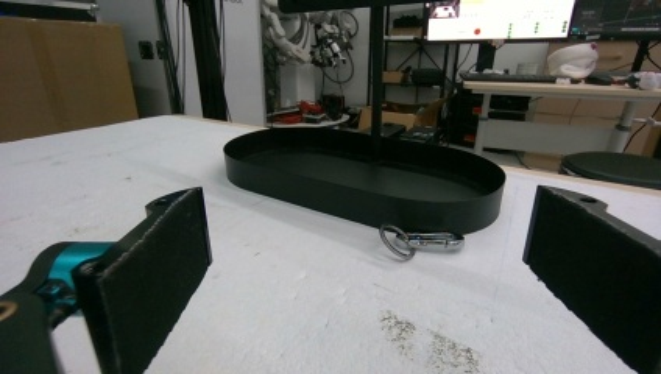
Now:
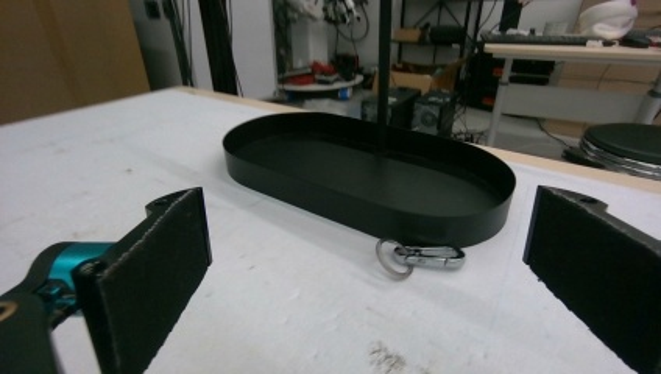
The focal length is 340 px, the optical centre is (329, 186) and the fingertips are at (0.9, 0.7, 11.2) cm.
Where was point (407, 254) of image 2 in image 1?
[409, 238]
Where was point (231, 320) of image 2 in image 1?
[240, 296]
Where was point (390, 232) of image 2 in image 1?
[391, 222]
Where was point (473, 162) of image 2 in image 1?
[464, 167]
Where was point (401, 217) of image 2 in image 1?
[401, 207]
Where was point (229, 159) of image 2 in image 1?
[230, 164]
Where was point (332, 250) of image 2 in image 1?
[336, 238]
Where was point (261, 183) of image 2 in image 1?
[262, 184]
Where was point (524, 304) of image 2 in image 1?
[524, 278]
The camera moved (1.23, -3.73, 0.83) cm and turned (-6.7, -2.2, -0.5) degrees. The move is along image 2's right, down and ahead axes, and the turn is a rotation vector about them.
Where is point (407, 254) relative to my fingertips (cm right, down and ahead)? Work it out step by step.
Match in image 1: (409, 238)
Lens distortion: small
Corrected for the turn = (409, 238) rotated by (6.7, 2.2, 0.5) degrees = (422, 199)
Shift in y = 199 - 254 = -55 px
Pixels from centre = 199 - 186 = 13 px
Depth = (focal length * move down - pixels from centre * move ahead) / shift = (340 * (-3.73) - 13 * 0.83) / (-55) = (-1268.2 - 10.79) / (-55) = -1278.99 / (-55) = 23.3 cm
Right of the camera = (x - centre x) * depth / focal length = (407 - 329) * 23.3 / 340 = 5.3 cm
Down from the camera = (y - centre y) * depth / focal length = (254 - 186) * 23.3 / 340 = 4.7 cm
From the fingertips = (right, down, depth) - fingertips = (5.3, 4.7, 23.3) - (0.9, 0.7, 11.2) = (4.4, 4.0, 12.1) cm
Between the fingers? no
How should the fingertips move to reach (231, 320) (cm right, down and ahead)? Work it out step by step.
Match in image 1: (240, 296)
Lens distortion: small
Corrected for the turn = (240, 296) rotated by (6.7, 2.2, 0.5) degrees = (256, 252)
Shift in y = 252 - 320 = -68 px
Pixels from centre = 252 - 186 = 66 px
Depth = (focal length * move down - pixels from centre * move ahead) / shift = (340 * (-3.73) - 66 * 0.83) / (-68) = (-1268.2 - 54.78) / (-68) = -1322.98 / (-68) = 19.5 cm
Right of the camera = (x - centre x) * depth / focal length = (231 - 329) * 19.5 / 340 = -5.6 cm
Down from the camera = (y - centre y) * depth / focal length = (320 - 186) * 19.5 / 340 = 7.7 cm
From the fingertips = (right, down, depth) - fingertips = (-5.6, 7.7, 19.5) - (0.9, 0.7, 11.2) = (-6.5, 7.0, 8.3) cm
Between the fingers? no
